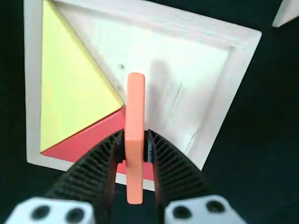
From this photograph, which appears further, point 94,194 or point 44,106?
point 44,106

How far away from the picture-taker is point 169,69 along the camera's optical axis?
0.423 feet

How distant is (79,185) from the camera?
87 mm

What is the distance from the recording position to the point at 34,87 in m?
0.14

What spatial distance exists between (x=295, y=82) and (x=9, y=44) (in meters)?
0.18

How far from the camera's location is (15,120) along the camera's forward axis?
14.8 centimetres

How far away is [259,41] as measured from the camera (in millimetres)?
122

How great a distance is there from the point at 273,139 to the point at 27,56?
0.559ft

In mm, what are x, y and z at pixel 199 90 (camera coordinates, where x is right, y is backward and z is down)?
(33, -133, -11)

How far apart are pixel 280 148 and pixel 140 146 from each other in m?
0.10

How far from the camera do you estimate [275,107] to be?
139 millimetres

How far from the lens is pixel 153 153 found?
0.11m

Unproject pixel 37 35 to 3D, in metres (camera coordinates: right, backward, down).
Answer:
(-0.063, -0.123, -0.043)

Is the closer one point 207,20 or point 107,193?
point 107,193

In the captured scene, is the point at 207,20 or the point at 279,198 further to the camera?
the point at 279,198

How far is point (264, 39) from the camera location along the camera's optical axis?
122mm

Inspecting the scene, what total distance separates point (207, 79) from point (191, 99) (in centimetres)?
1.5
